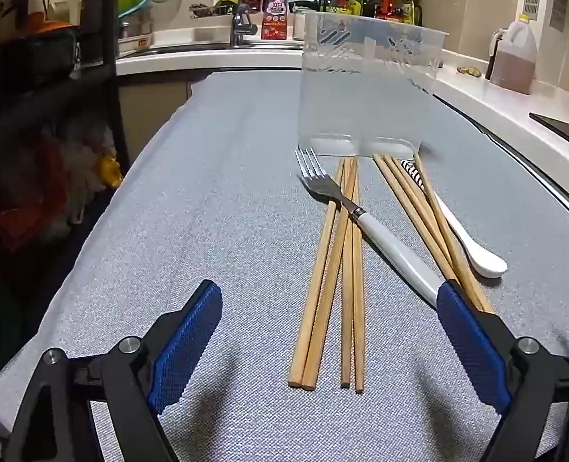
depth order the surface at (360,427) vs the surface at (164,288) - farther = The surface at (164,288).
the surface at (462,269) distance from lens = 179 millimetres.
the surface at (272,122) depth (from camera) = 399 millimetres.
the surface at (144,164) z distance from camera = 312 millimetres.
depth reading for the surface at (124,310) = 161 millimetres.
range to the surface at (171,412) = 119 millimetres.
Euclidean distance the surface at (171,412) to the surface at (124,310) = 69 millimetres.
